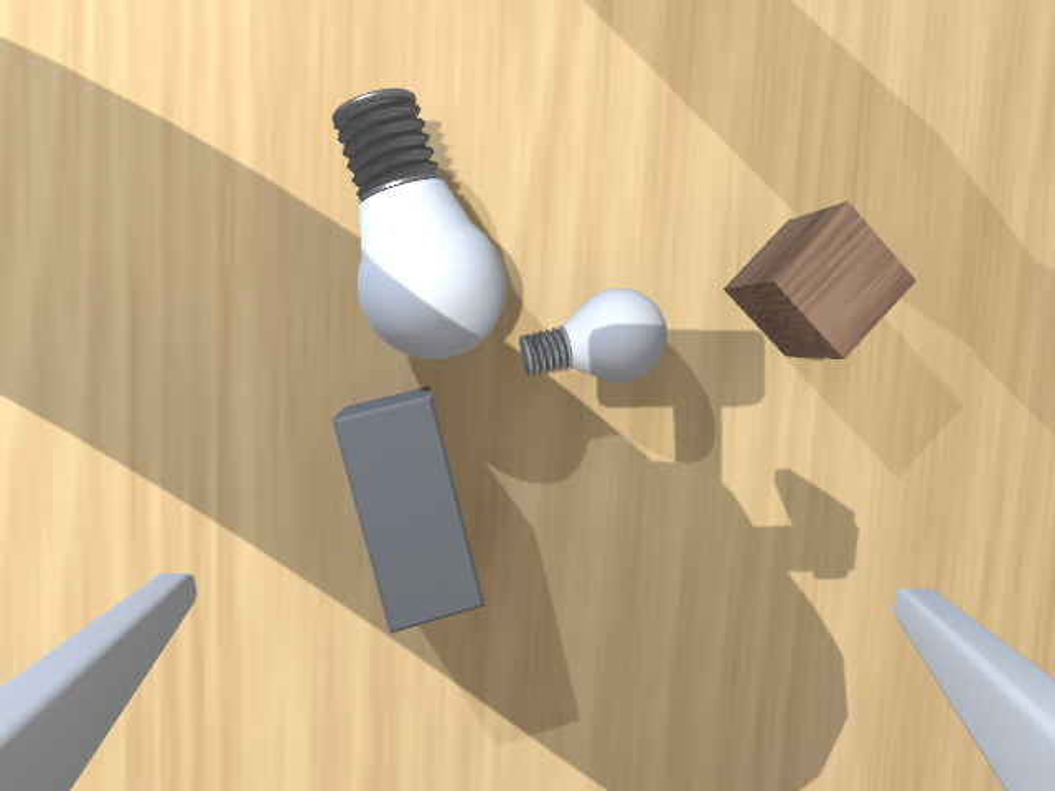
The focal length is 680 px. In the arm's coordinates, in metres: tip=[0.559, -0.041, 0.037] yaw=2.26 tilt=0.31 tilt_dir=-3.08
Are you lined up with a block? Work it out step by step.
Block: at (407, 508)
Spot straight below the gripper: (473, 456)
Gap right in the picture ≈ -0.022 m
Gap up in the picture ≈ -0.008 m
Picture right, in the arm's axes = (cos(yaw), sin(yaw)) = (cos(2.26), sin(2.26)) = (-0.636, 0.772)
Picture up, in the arm's axes = (-sin(yaw), cos(yaw)) = (-0.772, -0.636)
Move = gap right × picture right + gap up × picture up = -0.022 × (-0.636, 0.772) + (-0.008) × (-0.772, -0.636) = (0.020, -0.012) m
Target = tip + move = (0.559, -0.041) + (0.020, -0.012) = (0.579, -0.053) m
Distance to move = √(0.020² + (-0.012)²) = 0.023 m
Lined up (within 0.02 m)? 0.023 ≥ 0.02, so no
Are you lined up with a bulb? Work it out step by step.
Bulb: at (602, 338)
Spot straight below the gripper: (473, 456)
Gap right in the picture ≈ 0.037 m
Gap up in the picture ≈ 0.040 m
Picture right, in the arm's axes = (cos(yaw), sin(yaw)) = (cos(2.26), sin(2.26)) = (-0.636, 0.772)
Picture up, in the arm's axes = (-sin(yaw), cos(yaw)) = (-0.772, -0.636)
Move = gap right × picture right + gap up × picture up = 0.037 × (-0.636, 0.772) + 0.040 × (-0.772, -0.636) = (-0.054, 0.003) m
Target = tip + move = (0.559, -0.041) + (-0.054, 0.003) = (0.505, -0.038) m
Distance to move = √((-0.054)² + 0.003²) = 0.054 m
Lined up (within 0.02 m)? 0.054 ≥ 0.02, so no
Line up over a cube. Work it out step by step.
Cube: at (820, 284)
Spot straight below the gripper: (473, 456)
Gap right in the picture ≈ 0.104 m
Gap up in the picture ≈ 0.057 m
Picture right, in the arm's axes = (cos(yaw), sin(yaw)) = (cos(2.26), sin(2.26)) = (-0.636, 0.772)
Picture up, in the arm's axes = (-sin(yaw), cos(yaw)) = (-0.772, -0.636)
Move = gap right × picture right + gap up × picture up = 0.104 × (-0.636, 0.772) + 0.057 × (-0.772, -0.636) = (-0.110, 0.044) m
Target = tip + move = (0.559, -0.041) + (-0.110, 0.044) = (0.449, 0.003) m
Distance to move = √((-0.110)² + 0.044²) = 0.118 m
Lined up already (within 0.02 m)? 0.118 ≥ 0.02, so no
